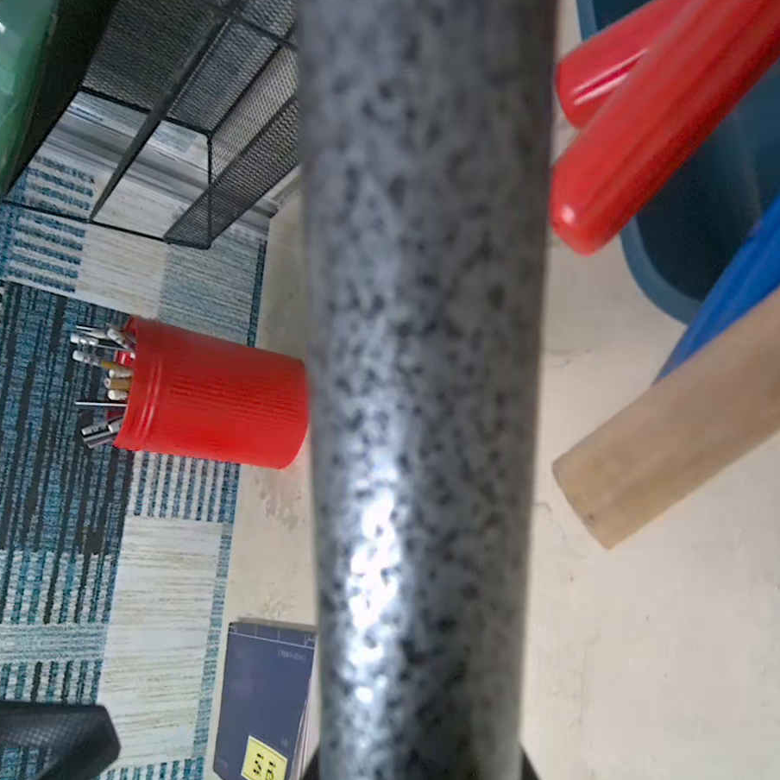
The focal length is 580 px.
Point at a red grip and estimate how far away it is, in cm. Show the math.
Location: (748, 15)
Opposite edges: (663, 31), (738, 100)
Span in the image = √((738 − 663)² + (100 − 31)²) = 102 px
Physical span ≈ 2.5 cm
Depth = focal length × physical span / span in the image = 580 × 2.5 / 102 = 14.2 cm
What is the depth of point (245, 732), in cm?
52.8
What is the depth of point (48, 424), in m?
0.614
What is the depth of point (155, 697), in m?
0.665
